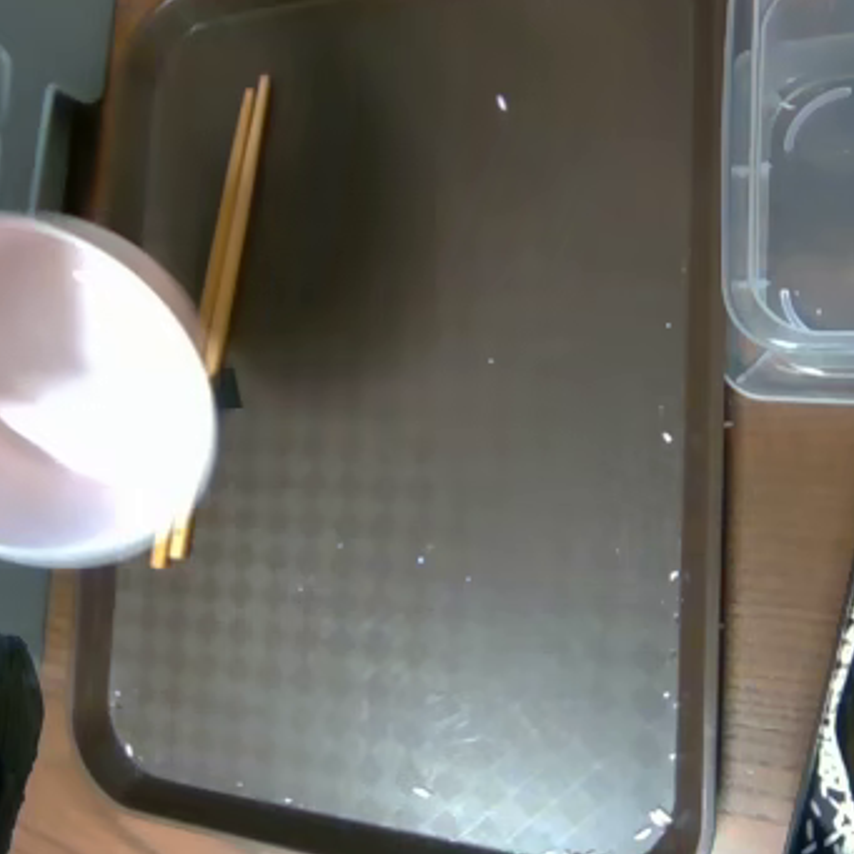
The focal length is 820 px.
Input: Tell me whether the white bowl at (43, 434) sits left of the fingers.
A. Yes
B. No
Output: A. Yes
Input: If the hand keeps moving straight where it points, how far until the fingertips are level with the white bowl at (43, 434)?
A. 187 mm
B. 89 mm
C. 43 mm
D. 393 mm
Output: A. 187 mm
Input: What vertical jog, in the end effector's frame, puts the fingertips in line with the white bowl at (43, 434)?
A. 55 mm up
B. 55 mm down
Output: B. 55 mm down
